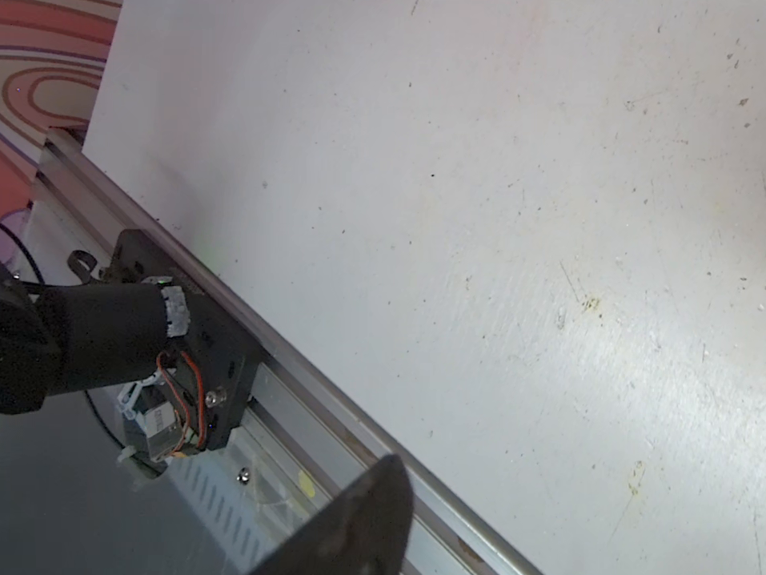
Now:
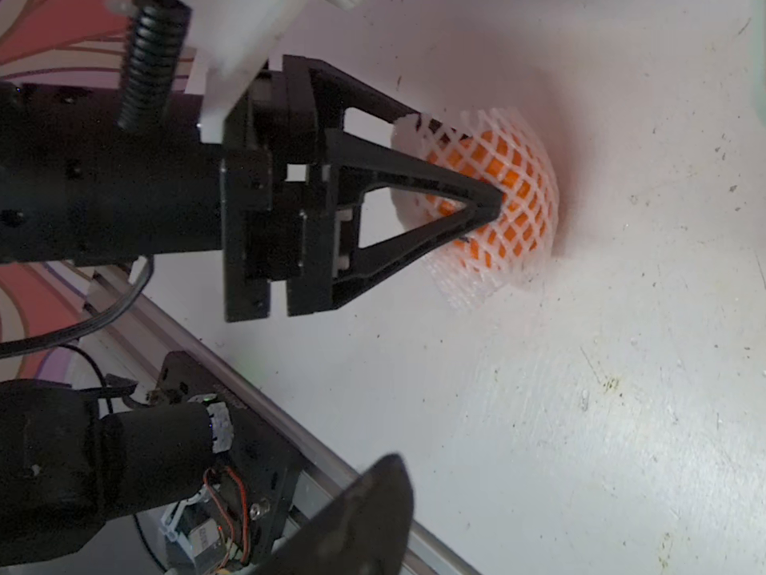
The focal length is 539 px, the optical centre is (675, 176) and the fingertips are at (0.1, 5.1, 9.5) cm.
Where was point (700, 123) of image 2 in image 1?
[713, 24]
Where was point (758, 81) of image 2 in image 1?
out of view
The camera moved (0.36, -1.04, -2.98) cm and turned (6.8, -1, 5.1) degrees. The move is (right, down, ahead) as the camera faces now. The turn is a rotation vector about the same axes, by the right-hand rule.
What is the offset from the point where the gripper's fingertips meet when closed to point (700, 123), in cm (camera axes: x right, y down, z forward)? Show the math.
In image 1: (713, 24)
Lens distortion: small, but non-square pixels can throw off triangulation
Depth by eye ≈ 27.7 cm
Right of the camera ≈ 1.3 cm
Down from the camera ≈ -2.5 cm
From the fingertips = (right, down, depth) - fingertips = (1.3, -2.5, 27.7) - (0.1, 5.1, 9.5) = (1.2, -7.6, 18.2) cm
Between the fingers? no
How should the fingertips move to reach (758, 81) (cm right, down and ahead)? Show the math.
In image 1: out of view, so can't triangulate
Depth by eye ≈ 17.5 cm
Right of the camera ≈ 2.7 cm
Down from the camera ≈ -2.9 cm
From the fingertips = (right, down, depth) - fingertips = (2.7, -2.9, 17.5) - (0.1, 5.1, 9.5) = (2.6, -8.0, 8.0) cm
Between the fingers? no
